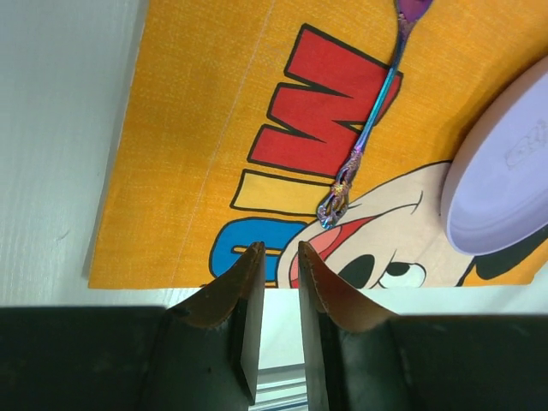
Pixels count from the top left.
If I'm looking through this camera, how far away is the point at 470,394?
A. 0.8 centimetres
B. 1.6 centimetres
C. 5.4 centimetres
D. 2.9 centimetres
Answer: D
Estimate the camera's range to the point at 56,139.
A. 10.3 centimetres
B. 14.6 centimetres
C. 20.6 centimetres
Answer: B
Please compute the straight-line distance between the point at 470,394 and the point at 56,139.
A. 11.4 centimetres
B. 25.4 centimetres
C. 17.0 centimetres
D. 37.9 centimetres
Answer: C
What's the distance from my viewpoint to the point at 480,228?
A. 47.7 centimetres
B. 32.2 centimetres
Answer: B
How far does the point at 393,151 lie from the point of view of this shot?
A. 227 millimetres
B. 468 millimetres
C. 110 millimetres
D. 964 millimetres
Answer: A
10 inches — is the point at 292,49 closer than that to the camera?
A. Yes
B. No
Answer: A
